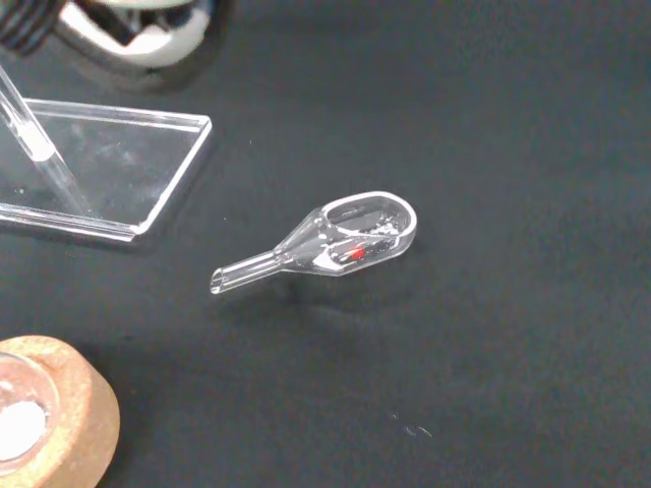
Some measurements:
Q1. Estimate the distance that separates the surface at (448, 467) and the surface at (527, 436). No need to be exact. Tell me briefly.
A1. Straight-line distance, the surface at (448, 467) to the surface at (527, 436): 0.03 meters.

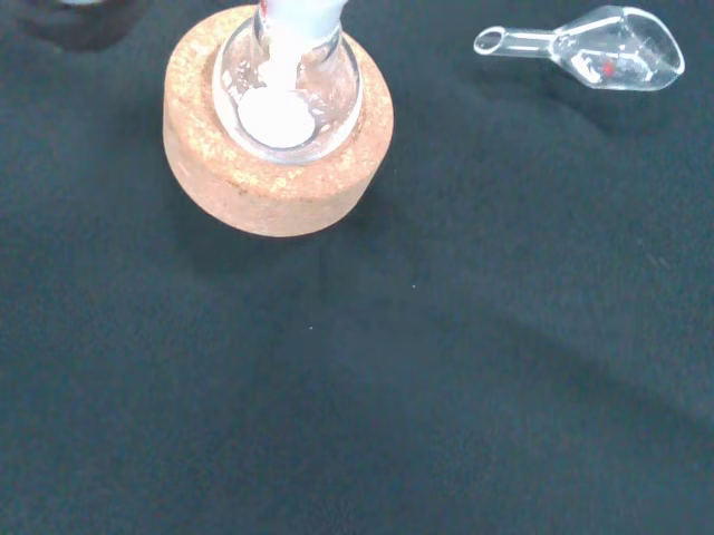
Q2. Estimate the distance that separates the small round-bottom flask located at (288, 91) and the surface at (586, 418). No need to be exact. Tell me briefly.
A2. Straight-line distance, the small round-bottom flask located at (288, 91) to the surface at (586, 418): 0.16 meters.

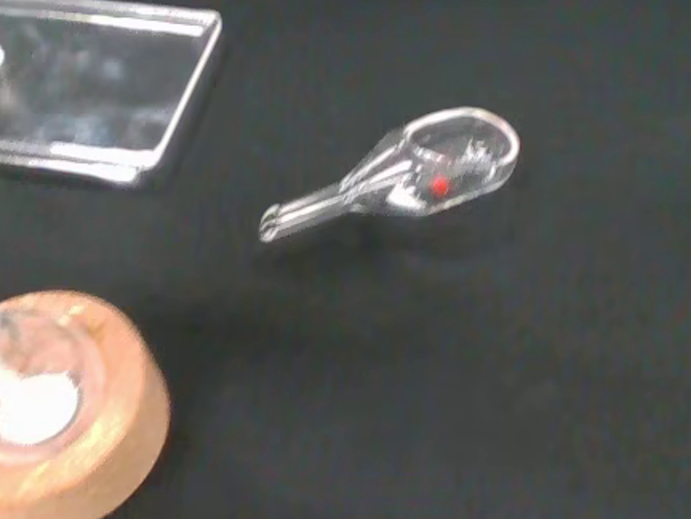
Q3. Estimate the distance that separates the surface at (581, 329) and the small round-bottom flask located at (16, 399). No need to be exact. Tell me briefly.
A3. Straight-line distance, the surface at (581, 329) to the small round-bottom flask located at (16, 399): 0.19 meters.

